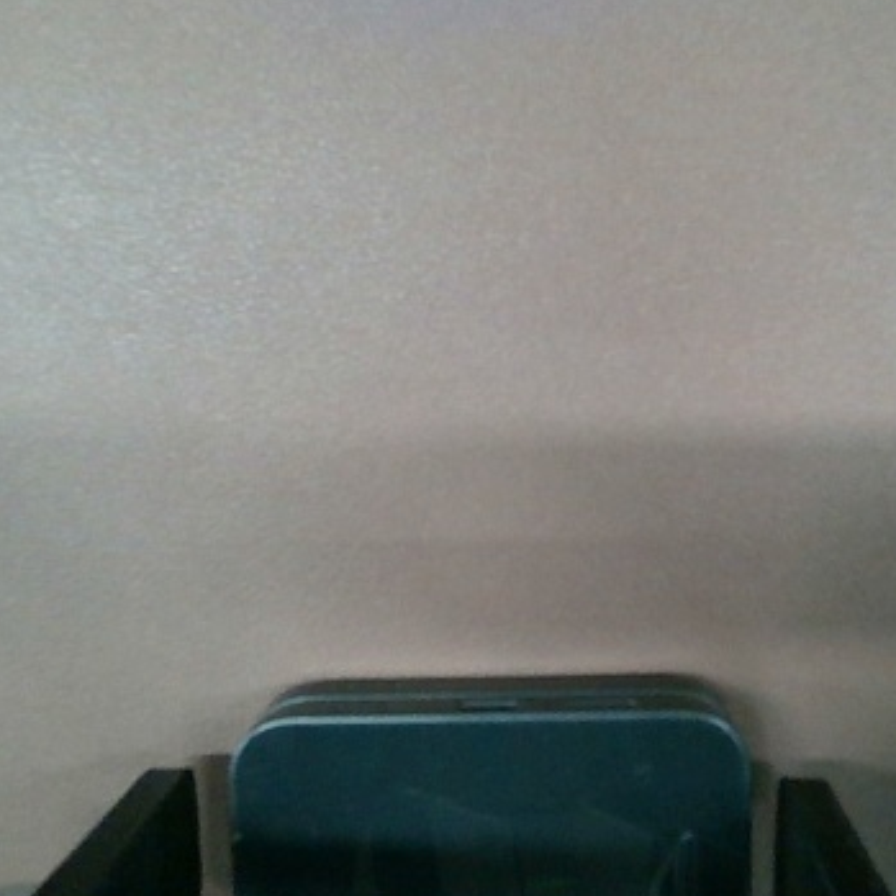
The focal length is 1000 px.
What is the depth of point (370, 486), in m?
0.150
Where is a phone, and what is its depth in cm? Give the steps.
Position in the image: (489, 866)
Opposite edges: (234, 863), (748, 863)
Apparent size = 748 - 234 = 514 px
Actual size ~ 7.4 cm
Distance from the camera = focal length * actual size / apparent size = 1000 * 7.4 / 514 = 14.4 cm
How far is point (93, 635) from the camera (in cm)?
15.1
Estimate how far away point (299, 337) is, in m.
0.149
